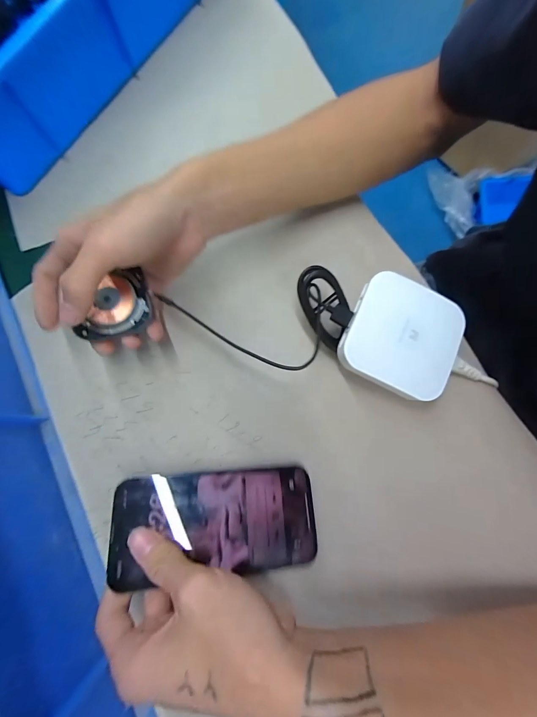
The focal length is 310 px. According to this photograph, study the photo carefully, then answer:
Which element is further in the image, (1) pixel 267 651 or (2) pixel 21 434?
(2) pixel 21 434

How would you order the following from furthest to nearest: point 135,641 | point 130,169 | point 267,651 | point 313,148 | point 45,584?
1. point 130,169
2. point 313,148
3. point 45,584
4. point 135,641
5. point 267,651

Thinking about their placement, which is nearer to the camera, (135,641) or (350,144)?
(135,641)

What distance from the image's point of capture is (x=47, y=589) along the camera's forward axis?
0.21 metres

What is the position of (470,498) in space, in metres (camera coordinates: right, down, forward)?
(0.163, 0.113, 0.251)

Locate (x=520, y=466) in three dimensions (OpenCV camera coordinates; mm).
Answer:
(206, 88, 253)

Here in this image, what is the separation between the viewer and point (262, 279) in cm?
30.4

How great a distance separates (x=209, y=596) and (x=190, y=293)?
0.760ft

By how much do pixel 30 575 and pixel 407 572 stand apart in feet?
0.89

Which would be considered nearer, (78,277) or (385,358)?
(78,277)

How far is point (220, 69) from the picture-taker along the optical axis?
449 mm

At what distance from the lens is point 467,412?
0.26 metres

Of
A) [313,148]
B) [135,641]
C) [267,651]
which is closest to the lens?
[267,651]

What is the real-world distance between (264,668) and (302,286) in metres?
0.23

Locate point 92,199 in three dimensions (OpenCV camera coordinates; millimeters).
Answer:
(-209, -188, 367)

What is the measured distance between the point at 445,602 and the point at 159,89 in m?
0.60

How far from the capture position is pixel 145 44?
0.35 meters

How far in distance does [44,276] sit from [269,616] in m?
0.27

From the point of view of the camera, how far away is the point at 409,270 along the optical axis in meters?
0.29

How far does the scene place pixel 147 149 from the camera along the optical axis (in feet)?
1.32

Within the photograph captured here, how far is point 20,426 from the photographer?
257 millimetres

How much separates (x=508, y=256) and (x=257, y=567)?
0.41 m

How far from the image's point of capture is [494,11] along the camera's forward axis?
0.633ft
